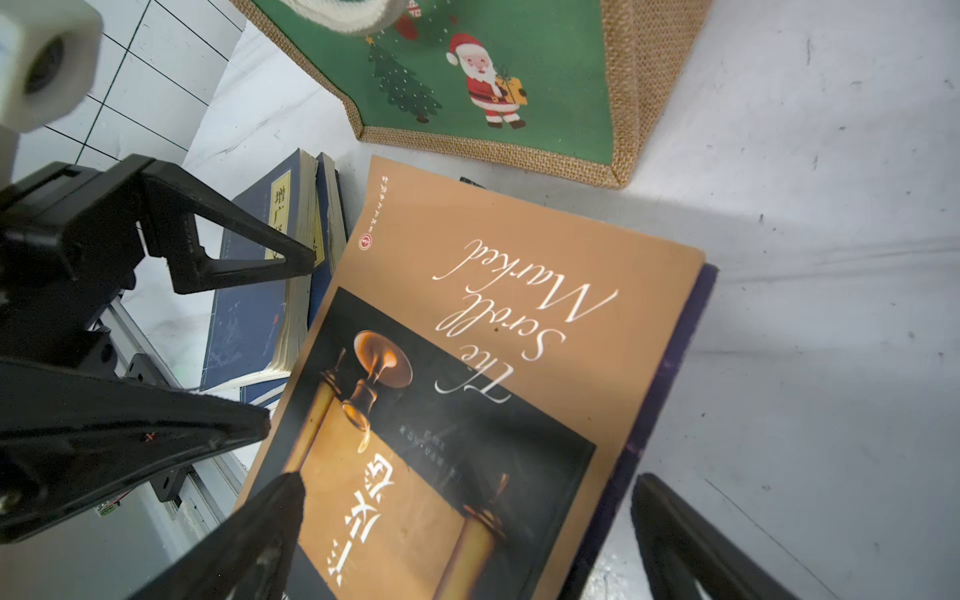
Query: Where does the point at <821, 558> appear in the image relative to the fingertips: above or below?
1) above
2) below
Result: 2
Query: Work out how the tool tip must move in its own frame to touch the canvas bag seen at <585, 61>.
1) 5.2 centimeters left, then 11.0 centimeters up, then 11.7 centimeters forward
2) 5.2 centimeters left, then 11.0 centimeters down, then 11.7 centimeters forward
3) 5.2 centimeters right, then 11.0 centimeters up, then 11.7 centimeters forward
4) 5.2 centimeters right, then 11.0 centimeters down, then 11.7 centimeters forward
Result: 3
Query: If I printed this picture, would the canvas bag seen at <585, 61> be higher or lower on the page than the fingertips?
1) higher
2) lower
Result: 1
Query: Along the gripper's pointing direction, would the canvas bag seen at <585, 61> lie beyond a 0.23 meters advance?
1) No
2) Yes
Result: 1
